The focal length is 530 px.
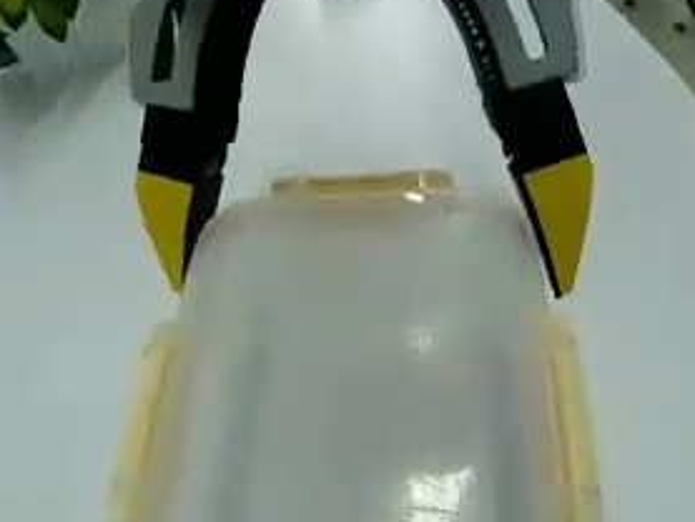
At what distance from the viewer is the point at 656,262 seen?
237mm

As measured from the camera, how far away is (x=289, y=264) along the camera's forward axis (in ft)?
0.505

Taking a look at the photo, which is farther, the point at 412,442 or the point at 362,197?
the point at 362,197

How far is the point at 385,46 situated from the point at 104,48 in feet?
1.019

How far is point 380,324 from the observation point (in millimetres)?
139

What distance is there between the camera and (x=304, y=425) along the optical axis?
0.120 m

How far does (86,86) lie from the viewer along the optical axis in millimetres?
493

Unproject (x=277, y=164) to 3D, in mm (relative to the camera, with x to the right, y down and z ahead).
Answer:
(-43, -60, 323)

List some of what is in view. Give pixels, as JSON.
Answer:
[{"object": "clear plastic container", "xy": [347, 488]}]

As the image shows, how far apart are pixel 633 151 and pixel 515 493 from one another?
271 millimetres

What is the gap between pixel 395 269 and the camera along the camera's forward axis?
15.1 cm

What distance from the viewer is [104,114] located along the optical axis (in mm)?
430

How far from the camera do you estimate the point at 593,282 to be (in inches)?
9.15

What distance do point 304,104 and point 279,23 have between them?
18.7cm

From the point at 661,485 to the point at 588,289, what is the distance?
9.7 centimetres

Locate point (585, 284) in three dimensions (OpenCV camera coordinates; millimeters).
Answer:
(111, 7, 231)

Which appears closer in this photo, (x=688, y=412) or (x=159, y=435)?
(x=159, y=435)

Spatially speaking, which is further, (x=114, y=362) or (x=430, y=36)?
(x=430, y=36)
